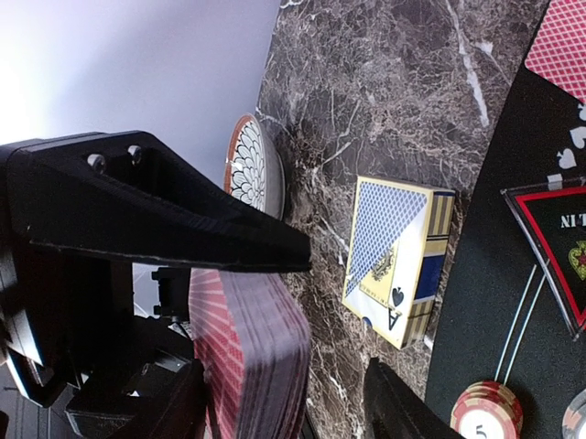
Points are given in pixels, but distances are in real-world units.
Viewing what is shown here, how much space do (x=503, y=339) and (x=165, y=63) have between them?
0.504m

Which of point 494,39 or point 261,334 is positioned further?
point 494,39

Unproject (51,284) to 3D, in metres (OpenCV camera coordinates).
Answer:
(-0.070, 0.020, 0.075)

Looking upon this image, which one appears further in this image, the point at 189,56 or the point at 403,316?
the point at 189,56

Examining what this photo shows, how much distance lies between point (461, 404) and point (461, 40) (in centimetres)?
18.7

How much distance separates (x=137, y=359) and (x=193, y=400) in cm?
5.4

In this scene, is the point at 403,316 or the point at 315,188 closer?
the point at 403,316

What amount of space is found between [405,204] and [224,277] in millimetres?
116

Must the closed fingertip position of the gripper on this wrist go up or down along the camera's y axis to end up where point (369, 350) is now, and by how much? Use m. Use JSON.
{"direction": "down", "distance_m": 0.045}

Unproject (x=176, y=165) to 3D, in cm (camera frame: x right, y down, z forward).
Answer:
(-3.7, -1.9, 10.3)

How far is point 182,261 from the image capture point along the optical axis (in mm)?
71

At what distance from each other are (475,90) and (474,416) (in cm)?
15.9

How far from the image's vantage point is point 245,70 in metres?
0.458

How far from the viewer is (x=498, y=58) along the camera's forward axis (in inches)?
4.43

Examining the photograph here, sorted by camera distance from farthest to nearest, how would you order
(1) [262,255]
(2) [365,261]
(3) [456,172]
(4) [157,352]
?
(2) [365,261] > (3) [456,172] > (4) [157,352] > (1) [262,255]

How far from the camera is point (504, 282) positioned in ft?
0.383

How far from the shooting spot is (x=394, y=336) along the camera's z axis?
0.163 m

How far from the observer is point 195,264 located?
7.2 centimetres

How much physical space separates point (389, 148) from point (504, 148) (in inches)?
3.43

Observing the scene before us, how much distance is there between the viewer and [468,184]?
5.48 inches

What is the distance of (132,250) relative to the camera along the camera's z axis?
66 mm

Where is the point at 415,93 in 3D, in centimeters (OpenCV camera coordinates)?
(7.9, -7.7, 16.9)

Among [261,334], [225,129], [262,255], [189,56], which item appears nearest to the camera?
[261,334]

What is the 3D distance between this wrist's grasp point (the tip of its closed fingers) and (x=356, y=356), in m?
0.157

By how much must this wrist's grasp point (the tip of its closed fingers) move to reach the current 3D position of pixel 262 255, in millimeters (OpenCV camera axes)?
(-6, -43, -16)

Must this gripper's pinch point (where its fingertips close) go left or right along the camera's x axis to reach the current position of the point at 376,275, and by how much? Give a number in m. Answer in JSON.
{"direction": "right", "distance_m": 0.054}

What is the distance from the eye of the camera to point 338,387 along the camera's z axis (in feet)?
0.821
